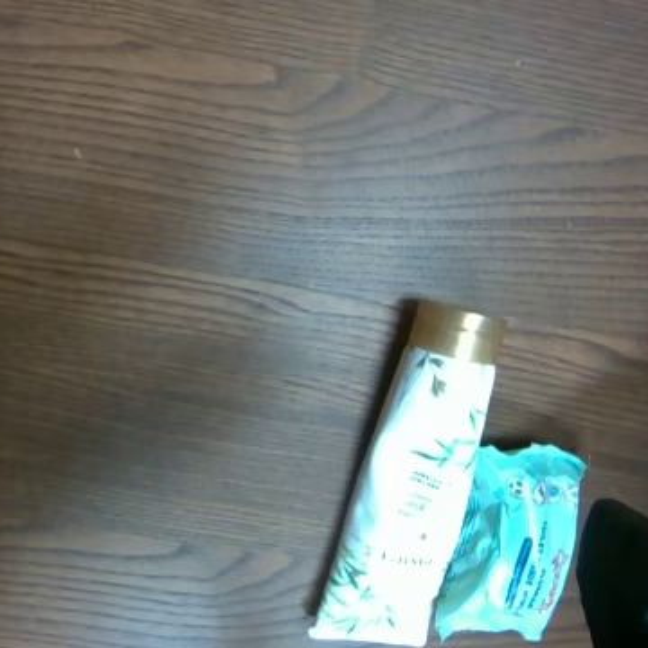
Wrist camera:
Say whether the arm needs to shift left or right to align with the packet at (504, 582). I'd say right.
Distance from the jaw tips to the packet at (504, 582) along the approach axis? 162 millimetres more.
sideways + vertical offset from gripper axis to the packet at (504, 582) Shift 138 millimetres right and 204 millimetres down.
